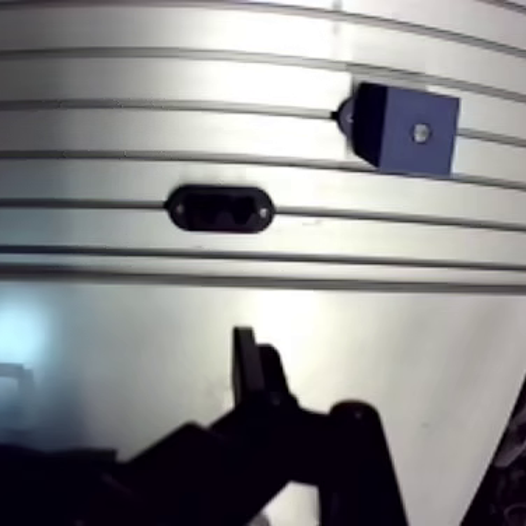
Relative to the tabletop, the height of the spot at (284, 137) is 0 cm.
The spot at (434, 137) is 7 cm above the tabletop.
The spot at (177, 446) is 43 cm above the tabletop.
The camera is 51 cm above the tabletop.
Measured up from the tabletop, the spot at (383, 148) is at 7 cm.
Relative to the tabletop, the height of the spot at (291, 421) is 42 cm.
